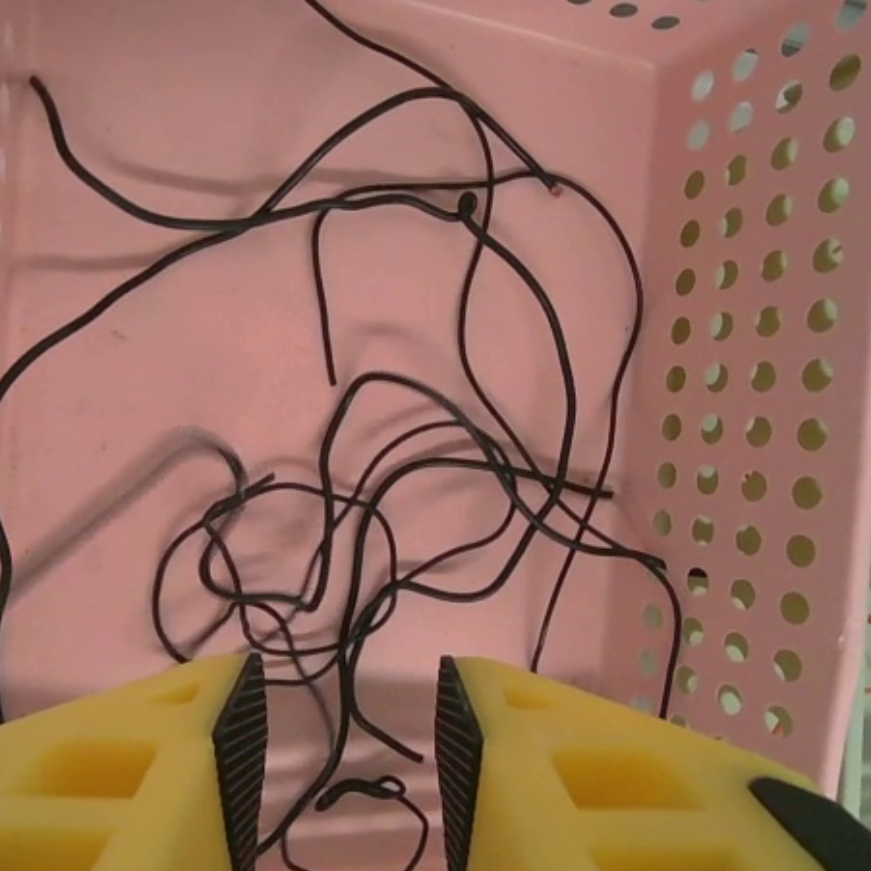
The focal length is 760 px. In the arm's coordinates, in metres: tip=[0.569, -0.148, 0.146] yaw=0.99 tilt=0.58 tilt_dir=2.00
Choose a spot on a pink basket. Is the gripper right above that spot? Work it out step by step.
Pink basket: at (738, 130)
Going straight down, the gripper lands at: (213, 555)
Gap right in the picture ≈ 0.142 m
Gap up in the picture ≈ 0.122 m
Picture right, in the arm's axes = (cos(yaw), sin(yaw)) = (cos(0.99), sin(0.99)) = (0.549, 0.836)
Picture up, in the arm's axes = (-sin(yaw), cos(yaw)) = (-0.836, 0.549)
Move = gap right × picture right + gap up × picture up = 0.142 × (0.549, 0.836) + 0.122 × (-0.836, 0.549) = (-0.024, 0.186) m
Target = tip + move = (0.569, -0.148) + (-0.024, 0.186) = (0.545, 0.038) m
Length of the move = √((-0.024)² + 0.186²) = 0.188 m
Lined up (within 0.02 m)? 0.188 ≥ 0.02, so no
